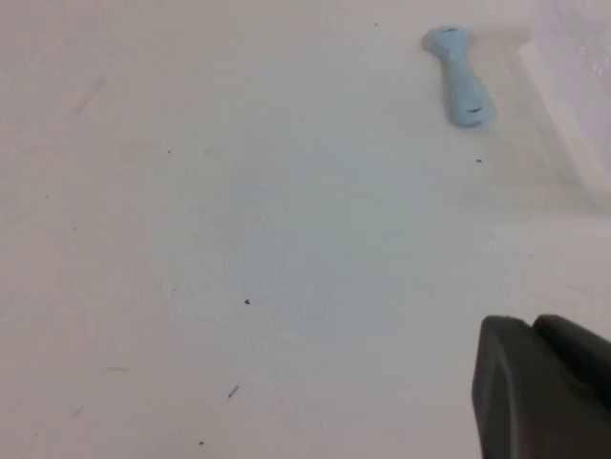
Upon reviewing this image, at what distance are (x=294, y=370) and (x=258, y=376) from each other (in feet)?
0.056

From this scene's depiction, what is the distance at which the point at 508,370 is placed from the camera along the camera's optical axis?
0.306 feet

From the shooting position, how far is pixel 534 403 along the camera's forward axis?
0.078m

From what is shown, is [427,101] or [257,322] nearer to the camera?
[257,322]

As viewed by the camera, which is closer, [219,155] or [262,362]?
[262,362]

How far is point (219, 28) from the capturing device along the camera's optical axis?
1.728 feet

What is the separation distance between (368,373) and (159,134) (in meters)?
0.243

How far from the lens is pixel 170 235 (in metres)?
0.345

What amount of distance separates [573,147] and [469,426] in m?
0.205

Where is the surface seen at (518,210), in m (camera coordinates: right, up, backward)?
(0.120, 0.014, -0.331)

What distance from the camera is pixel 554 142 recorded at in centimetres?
37.0

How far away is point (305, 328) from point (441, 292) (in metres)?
0.071

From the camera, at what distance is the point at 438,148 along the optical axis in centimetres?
38.2

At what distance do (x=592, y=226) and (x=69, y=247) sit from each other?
0.296 metres

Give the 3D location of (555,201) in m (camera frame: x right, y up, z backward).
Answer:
(0.140, 0.019, -0.332)

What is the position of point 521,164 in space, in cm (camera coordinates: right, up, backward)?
(13.2, 4.3, -36.0)

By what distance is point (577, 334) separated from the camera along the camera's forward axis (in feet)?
0.340

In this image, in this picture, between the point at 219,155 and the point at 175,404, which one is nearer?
the point at 175,404

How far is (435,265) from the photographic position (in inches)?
12.11

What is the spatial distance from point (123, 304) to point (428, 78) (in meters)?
0.279

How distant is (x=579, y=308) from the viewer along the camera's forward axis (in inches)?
10.89
